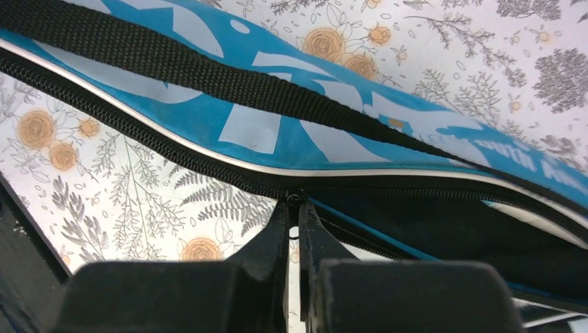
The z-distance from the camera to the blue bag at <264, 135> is 14.2 cm.
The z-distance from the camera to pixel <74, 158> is 30.0 cm.
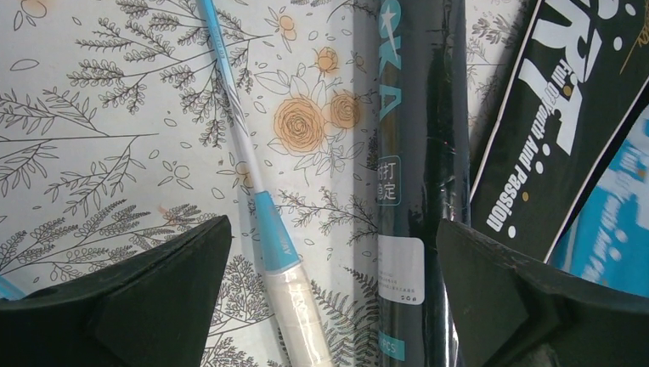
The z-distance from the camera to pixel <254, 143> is 24.0 cm.
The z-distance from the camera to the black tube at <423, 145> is 24.4 cm.
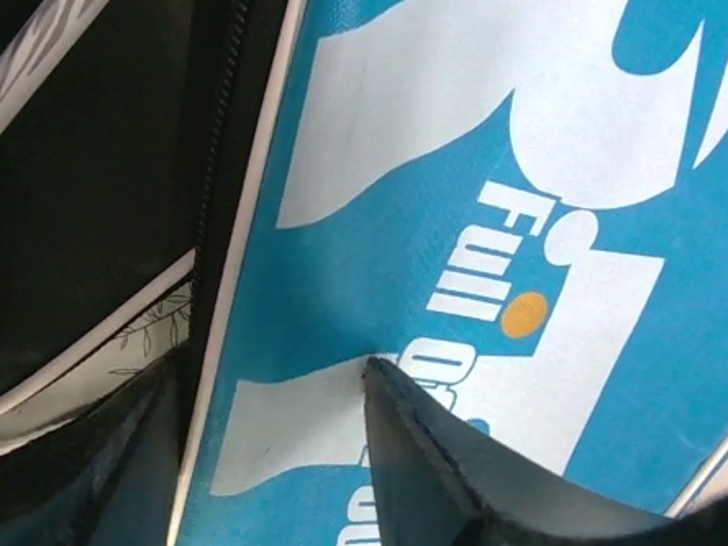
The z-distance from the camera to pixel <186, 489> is 13.7 cm.
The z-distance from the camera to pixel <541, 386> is 16.5 cm.
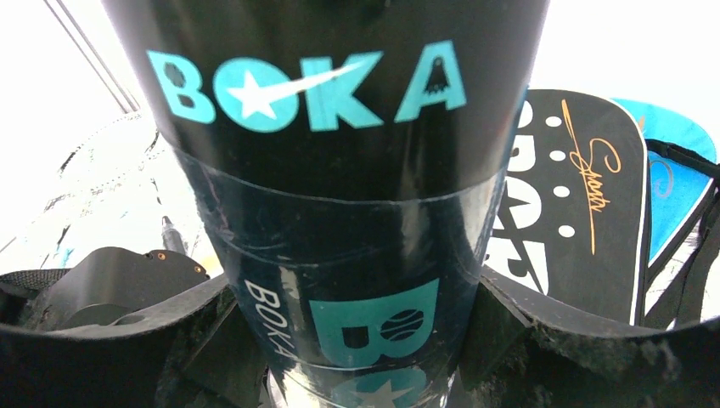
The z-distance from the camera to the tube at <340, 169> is 5.1 cm.
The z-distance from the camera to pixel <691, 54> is 52.0 cm.
